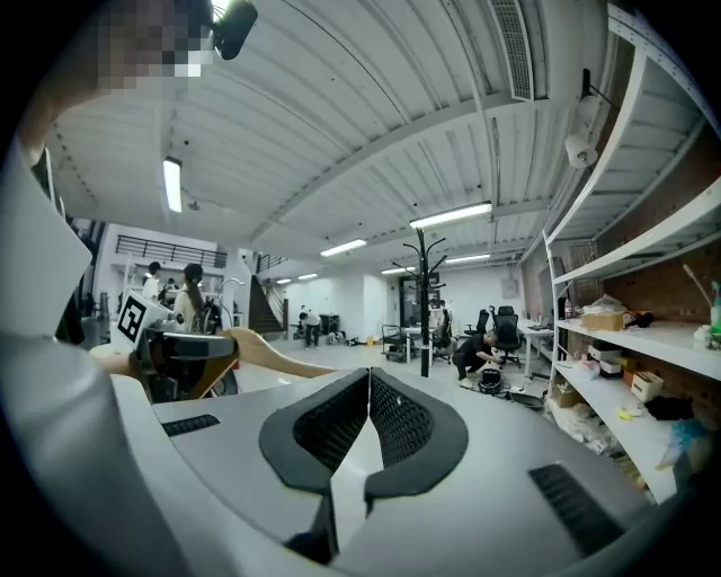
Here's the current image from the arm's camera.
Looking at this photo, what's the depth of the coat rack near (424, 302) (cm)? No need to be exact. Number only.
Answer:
102
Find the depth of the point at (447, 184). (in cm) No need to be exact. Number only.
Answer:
206
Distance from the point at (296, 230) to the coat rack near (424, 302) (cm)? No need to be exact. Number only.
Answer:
333
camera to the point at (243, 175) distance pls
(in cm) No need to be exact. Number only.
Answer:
174
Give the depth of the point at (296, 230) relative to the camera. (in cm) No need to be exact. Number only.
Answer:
344
